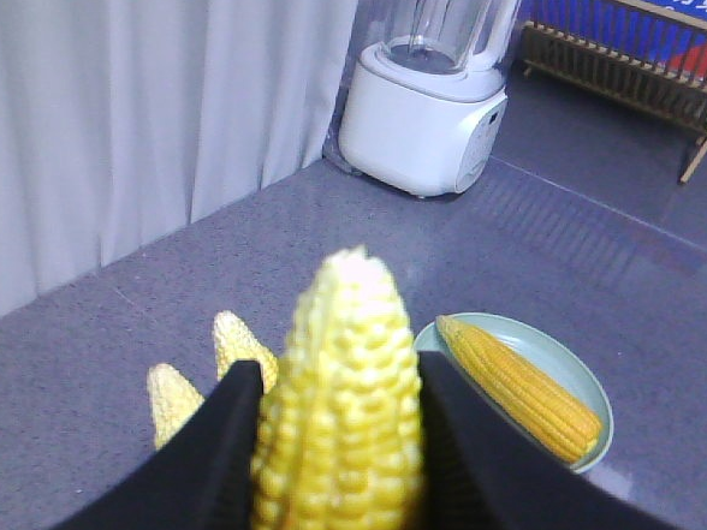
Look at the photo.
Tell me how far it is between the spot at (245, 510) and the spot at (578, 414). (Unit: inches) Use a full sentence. The Euclidean distance from the spot at (245, 510) to the spot at (578, 414) measures 20.9 in.
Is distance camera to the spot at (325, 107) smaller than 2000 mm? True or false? True.
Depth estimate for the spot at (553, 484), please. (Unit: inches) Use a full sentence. The estimated depth of the spot at (553, 484) from the camera is 3.1 in.
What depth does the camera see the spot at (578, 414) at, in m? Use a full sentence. The spot at (578, 414) appears at a camera distance of 0.564 m.
